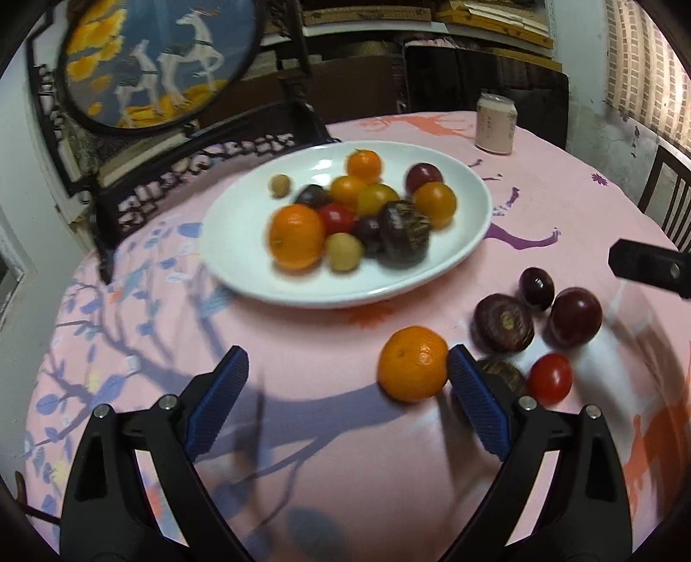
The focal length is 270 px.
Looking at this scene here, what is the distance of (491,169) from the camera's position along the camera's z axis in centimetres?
28.9

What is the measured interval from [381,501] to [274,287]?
0.15 m

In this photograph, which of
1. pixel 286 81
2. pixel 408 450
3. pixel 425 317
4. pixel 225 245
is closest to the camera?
pixel 408 450

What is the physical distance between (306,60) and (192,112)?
0.616 feet

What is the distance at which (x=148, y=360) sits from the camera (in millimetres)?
159

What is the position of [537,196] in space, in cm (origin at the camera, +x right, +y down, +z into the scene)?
(22.4, -9.0, 24.0)

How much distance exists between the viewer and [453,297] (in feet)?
0.56

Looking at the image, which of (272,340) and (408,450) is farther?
(272,340)

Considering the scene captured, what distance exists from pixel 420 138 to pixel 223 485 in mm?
485

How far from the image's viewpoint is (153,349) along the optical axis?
6.50 inches

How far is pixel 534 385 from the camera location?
102 millimetres

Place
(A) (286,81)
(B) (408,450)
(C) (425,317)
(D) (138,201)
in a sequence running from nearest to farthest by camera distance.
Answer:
(B) (408,450)
(C) (425,317)
(D) (138,201)
(A) (286,81)

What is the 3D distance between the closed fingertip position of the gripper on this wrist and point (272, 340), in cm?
5.7

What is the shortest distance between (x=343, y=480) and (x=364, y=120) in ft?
1.88

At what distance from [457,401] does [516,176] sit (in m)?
0.29

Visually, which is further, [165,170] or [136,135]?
[165,170]

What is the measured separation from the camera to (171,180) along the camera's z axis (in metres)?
0.30

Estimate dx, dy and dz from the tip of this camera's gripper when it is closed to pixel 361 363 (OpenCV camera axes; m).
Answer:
(0.010, 0.016, 0.016)

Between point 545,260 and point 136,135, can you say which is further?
point 136,135

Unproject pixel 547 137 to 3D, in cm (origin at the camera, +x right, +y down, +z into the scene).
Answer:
(126.7, -85.7, 113.2)

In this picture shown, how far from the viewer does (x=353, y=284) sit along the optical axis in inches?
7.06

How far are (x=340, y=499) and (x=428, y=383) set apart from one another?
0.07 m

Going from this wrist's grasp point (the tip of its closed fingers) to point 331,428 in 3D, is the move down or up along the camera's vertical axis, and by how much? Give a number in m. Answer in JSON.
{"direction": "down", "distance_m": 0.045}

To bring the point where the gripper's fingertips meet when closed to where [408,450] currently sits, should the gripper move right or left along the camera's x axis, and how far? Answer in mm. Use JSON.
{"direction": "right", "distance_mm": 32}

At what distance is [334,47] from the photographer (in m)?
0.81

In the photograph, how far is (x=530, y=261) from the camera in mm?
181

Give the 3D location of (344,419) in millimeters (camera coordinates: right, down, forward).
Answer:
(0, 76, 124)
